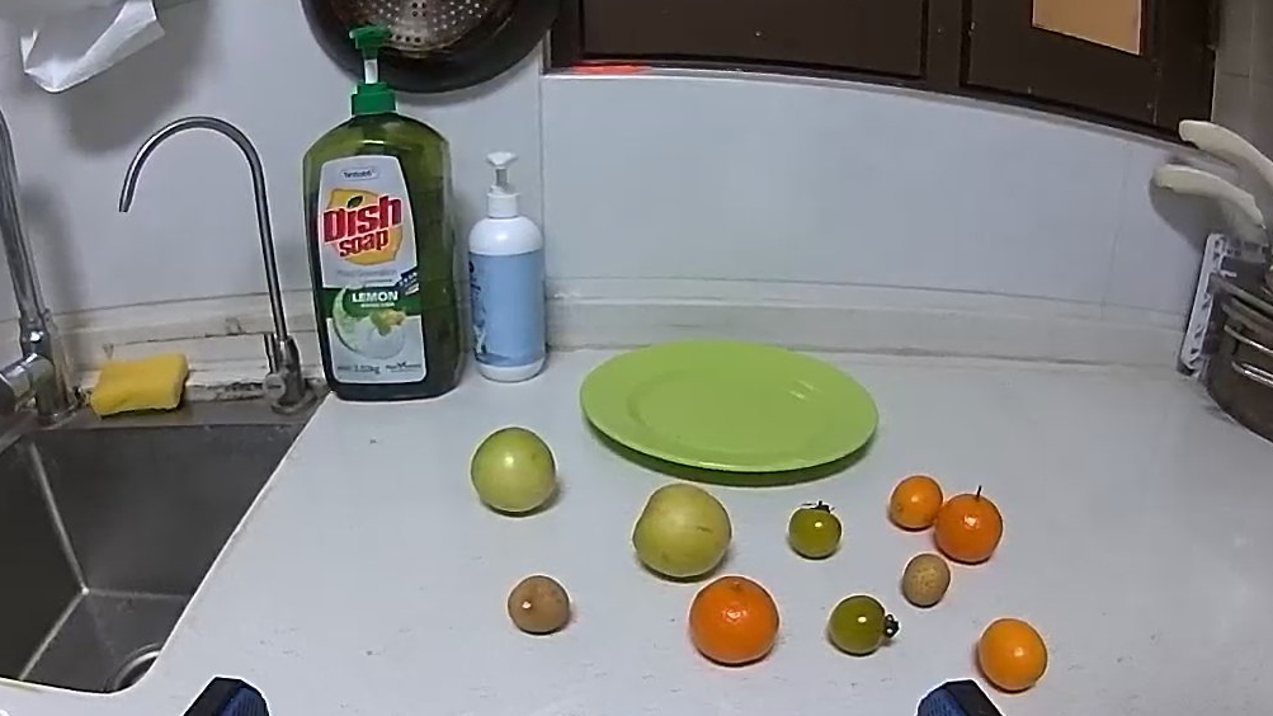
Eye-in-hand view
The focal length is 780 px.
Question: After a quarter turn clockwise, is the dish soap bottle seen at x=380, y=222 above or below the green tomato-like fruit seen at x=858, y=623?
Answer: Above

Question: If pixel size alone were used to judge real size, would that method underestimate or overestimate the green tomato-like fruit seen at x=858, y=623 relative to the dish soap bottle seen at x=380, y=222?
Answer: Overestimate

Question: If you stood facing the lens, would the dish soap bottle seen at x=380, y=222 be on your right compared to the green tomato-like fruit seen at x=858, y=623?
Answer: Yes

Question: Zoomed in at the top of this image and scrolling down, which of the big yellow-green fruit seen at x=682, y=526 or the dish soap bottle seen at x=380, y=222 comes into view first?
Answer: The dish soap bottle

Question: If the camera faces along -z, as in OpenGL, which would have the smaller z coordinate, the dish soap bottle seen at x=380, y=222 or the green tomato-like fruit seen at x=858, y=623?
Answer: The dish soap bottle

